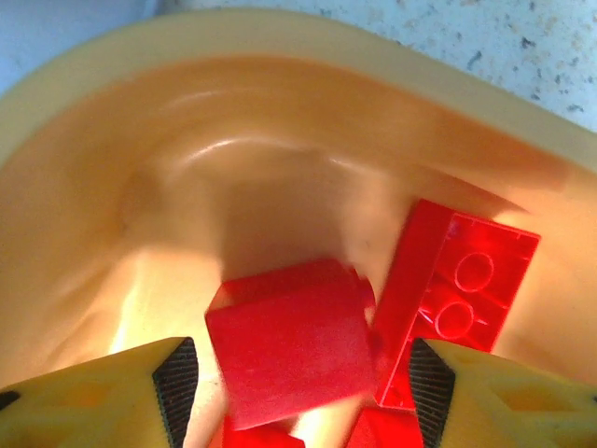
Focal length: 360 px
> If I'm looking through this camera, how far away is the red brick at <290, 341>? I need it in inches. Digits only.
3.8
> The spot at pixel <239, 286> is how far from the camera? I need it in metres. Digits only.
0.111
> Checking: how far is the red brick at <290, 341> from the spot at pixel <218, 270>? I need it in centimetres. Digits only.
3.5
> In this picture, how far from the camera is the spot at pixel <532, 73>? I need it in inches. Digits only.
4.7
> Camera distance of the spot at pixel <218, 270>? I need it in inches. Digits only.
4.6
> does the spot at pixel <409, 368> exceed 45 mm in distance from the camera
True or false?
true
